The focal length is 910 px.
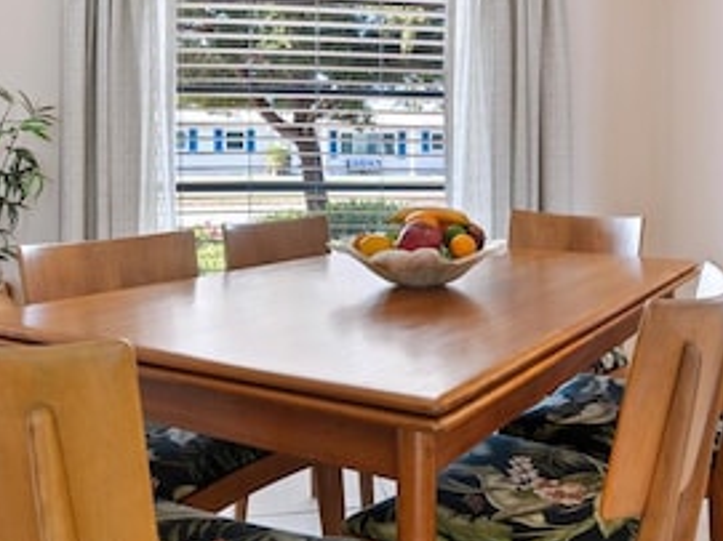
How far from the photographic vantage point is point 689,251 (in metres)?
3.68

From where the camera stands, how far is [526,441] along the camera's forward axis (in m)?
1.82

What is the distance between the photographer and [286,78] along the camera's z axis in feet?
12.2

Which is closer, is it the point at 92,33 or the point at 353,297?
the point at 353,297

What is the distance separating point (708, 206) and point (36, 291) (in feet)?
8.64

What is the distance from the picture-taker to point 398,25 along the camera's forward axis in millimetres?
3744

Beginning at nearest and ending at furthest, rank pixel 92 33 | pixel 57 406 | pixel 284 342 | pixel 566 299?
1. pixel 57 406
2. pixel 284 342
3. pixel 566 299
4. pixel 92 33

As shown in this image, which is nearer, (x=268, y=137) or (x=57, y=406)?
(x=57, y=406)

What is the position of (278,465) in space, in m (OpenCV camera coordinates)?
(-0.16, 0.39, 1.87)

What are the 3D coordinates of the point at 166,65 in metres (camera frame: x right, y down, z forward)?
(-0.74, -0.79, 3.54)

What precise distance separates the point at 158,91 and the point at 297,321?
7.39 ft

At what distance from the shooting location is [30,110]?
3.51 meters

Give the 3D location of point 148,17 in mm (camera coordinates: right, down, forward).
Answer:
(-794, -959, 3466)

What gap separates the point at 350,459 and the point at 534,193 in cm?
269

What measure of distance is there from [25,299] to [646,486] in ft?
3.99

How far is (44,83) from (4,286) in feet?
2.63

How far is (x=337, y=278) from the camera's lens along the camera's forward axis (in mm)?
2023

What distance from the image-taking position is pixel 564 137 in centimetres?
367

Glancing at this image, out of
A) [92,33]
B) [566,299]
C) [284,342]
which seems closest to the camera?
[284,342]

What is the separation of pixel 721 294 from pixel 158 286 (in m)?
1.14

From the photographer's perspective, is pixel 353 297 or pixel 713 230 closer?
pixel 353 297

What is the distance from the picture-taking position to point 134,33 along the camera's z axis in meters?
3.43

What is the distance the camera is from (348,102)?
12.4ft
